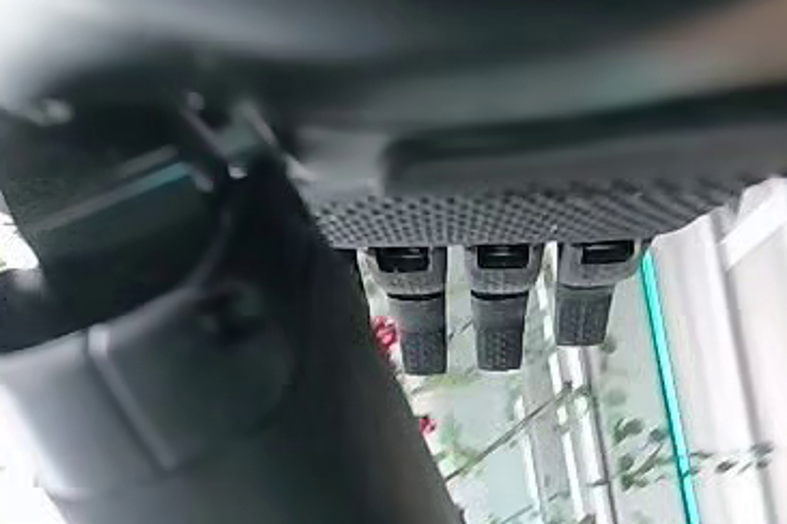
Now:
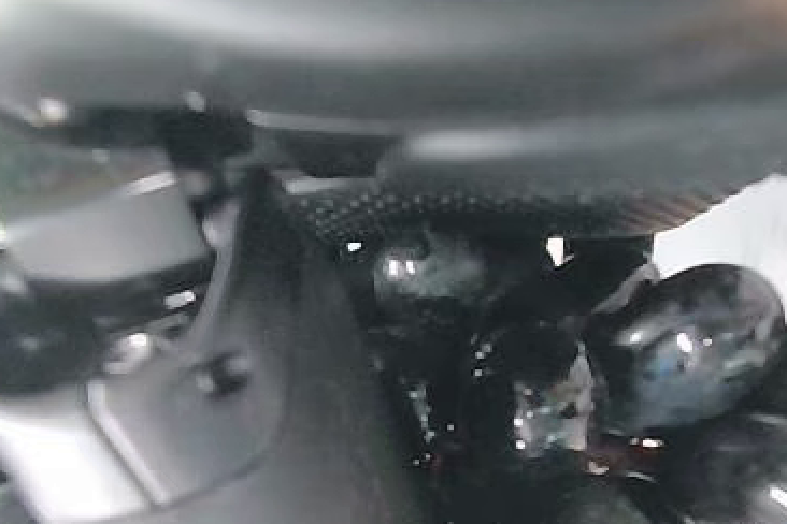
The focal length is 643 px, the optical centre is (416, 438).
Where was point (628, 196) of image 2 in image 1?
on the gripper
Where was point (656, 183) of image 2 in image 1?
on the gripper
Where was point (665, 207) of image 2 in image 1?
on the gripper
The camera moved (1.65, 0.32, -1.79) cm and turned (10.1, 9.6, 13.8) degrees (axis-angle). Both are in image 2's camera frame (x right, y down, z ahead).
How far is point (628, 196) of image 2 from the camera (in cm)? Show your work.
Match in image 1: it moves with the camera, so can't triangulate
Estimated depth ≈ 6.0 cm
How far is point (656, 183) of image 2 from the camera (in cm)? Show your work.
Match in image 1: it moves with the camera, so can't triangulate
Estimated depth ≈ 5.7 cm
